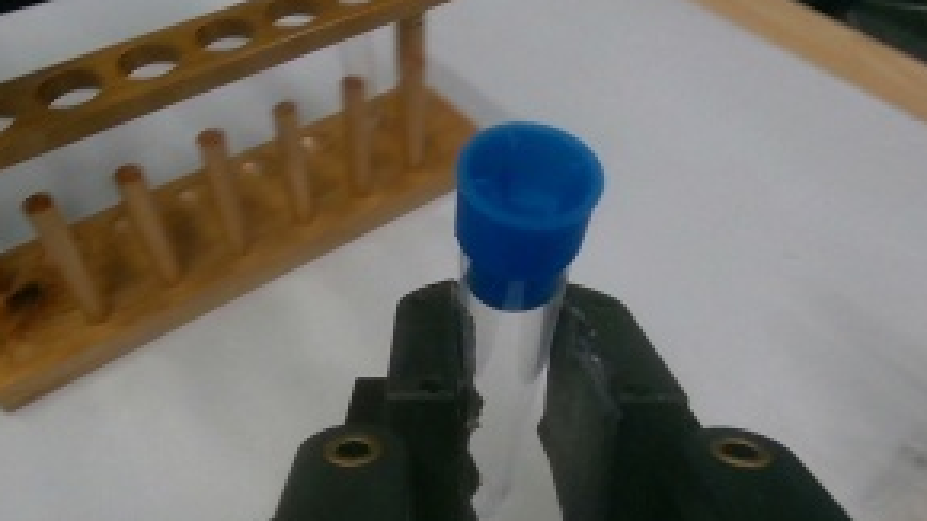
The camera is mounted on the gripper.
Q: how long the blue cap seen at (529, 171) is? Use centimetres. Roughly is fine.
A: My estimate is 2 cm.
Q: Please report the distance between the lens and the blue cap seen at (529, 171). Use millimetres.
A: Approximately 66 mm.
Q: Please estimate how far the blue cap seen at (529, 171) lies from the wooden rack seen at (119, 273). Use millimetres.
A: I'd say 257 mm.
